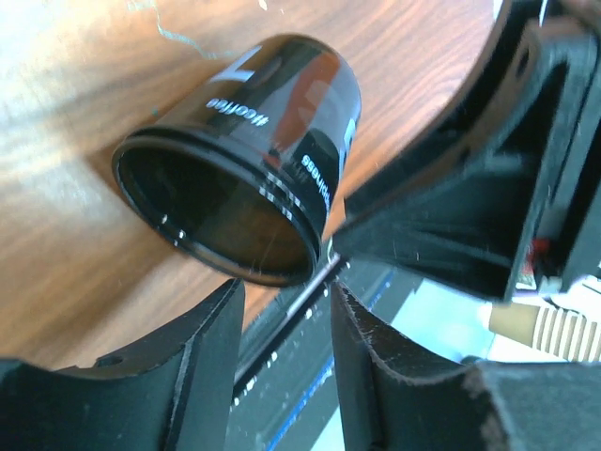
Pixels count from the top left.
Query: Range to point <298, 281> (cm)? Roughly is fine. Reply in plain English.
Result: Along the camera's viewing axis, point <298, 281> is 17 centimetres out.
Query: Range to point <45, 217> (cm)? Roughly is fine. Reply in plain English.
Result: Along the camera's viewing axis, point <45, 217> is 14 centimetres out.
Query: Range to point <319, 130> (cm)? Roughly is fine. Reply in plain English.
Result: Along the camera's viewing axis, point <319, 130> is 14 centimetres out.
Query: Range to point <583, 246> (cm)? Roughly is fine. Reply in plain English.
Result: Along the camera's viewing axis, point <583, 246> is 12 centimetres out.
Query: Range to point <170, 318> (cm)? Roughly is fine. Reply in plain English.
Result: Along the camera's viewing axis, point <170, 318> is 19 centimetres out.
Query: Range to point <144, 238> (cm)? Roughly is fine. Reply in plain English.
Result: Along the camera's viewing axis, point <144, 238> is 17 centimetres out.
